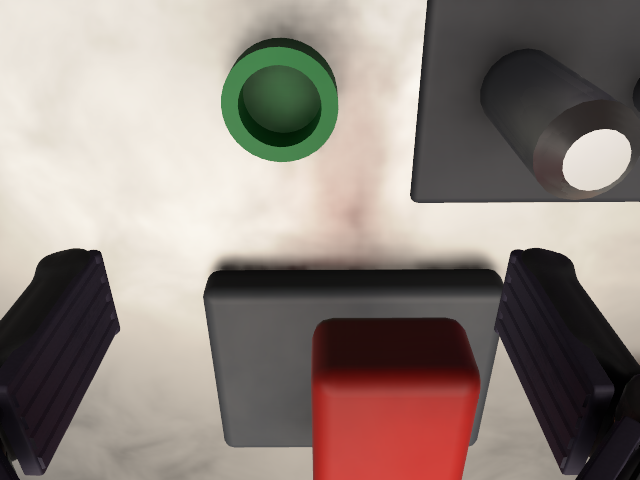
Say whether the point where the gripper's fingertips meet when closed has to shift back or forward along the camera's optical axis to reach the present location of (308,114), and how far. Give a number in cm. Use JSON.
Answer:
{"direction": "forward", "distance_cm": 14.6}

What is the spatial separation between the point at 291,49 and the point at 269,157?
0.054 m

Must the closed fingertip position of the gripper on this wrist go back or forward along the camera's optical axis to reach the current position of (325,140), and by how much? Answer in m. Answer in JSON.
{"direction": "forward", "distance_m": 0.133}

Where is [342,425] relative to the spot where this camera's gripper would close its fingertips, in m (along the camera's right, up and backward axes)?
(0.009, -0.036, -0.006)

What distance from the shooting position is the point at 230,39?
0.263 metres

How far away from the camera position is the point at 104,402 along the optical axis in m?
0.395

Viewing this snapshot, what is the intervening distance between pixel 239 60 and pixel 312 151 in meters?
0.055

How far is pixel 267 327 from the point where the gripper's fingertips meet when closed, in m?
0.195

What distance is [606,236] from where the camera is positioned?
320 mm

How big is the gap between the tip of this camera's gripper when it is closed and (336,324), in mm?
21

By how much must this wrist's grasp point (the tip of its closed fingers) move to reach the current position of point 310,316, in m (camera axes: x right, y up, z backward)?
(-0.002, -0.033, -0.184)

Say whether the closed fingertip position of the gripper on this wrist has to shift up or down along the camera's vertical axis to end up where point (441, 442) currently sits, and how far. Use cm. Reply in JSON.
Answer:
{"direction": "down", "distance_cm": 4.2}

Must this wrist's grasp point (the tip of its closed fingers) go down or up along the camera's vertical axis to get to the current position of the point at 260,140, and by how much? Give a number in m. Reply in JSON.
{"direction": "up", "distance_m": 0.061}

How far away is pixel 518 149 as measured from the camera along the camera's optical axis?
0.221 meters

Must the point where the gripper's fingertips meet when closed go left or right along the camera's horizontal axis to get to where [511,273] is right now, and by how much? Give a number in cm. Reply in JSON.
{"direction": "right", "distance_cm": 4.8}

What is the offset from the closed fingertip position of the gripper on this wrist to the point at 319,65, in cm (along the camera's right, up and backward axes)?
(0.3, 9.2, -11.4)

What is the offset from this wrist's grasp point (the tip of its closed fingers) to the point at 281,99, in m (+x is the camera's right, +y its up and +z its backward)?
(-0.016, 0.084, -0.142)

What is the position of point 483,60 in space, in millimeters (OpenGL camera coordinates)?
(79, 87, -264)

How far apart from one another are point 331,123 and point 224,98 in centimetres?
5.2

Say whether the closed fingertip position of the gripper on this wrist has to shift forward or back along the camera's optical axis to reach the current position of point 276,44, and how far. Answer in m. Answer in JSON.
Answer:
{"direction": "forward", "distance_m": 0.114}
